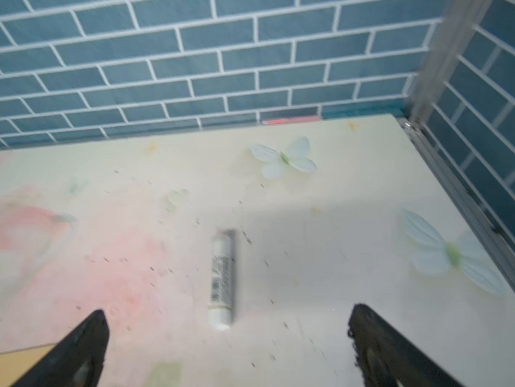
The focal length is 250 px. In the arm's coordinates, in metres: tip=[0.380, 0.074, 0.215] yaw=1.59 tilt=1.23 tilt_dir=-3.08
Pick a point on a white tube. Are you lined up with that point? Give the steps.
White tube: pixel (222, 278)
Spot straight below the gripper: (251, 385)
Error right in the picture ≈ -0.024 m
Error up in the picture ≈ 0.088 m
Picture right, in the arm's axes = (cos(yaw), sin(yaw)) = (cos(1.59), sin(1.59)) = (-0.019, 1.000)
Picture up, in the arm's axes = (-sin(yaw), cos(yaw)) = (-1.000, -0.019)
Move = error right × picture right + error up × picture up = -0.024 × (-0.019, 1.000) + 0.088 × (-1.000, -0.019) = (-0.088, -0.026) m
Goal = tip + move = (0.380, 0.074) + (-0.088, -0.026) = (0.292, 0.048) m
Length of the move = √((-0.088)² + (-0.026)²) = 0.092 m
Lined up (within 0.02 m)? 0.092 ≥ 0.02, so no
